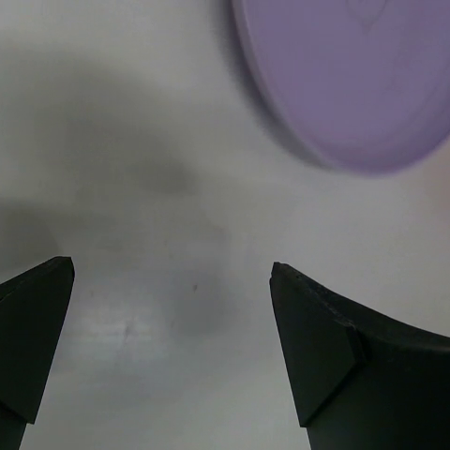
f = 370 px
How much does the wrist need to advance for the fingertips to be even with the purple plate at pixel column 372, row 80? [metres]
0.124 m
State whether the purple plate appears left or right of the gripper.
right
